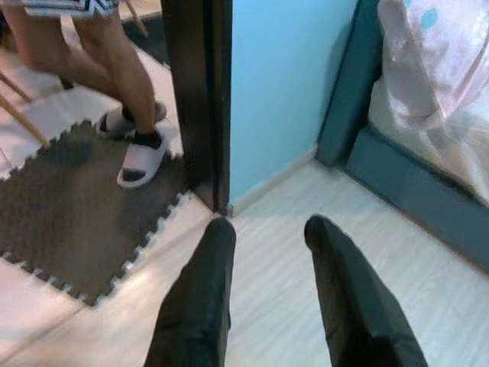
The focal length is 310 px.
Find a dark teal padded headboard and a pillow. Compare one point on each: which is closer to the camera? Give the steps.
Dark teal padded headboard: at (354, 78), depth ≈ 86.5 cm
Pillow: at (435, 56), depth ≈ 66.2 cm
Comparison: 66.2 < 86.5
Closer to the camera: pillow
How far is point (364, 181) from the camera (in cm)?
106.9
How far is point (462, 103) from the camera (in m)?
0.715
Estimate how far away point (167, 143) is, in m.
1.085
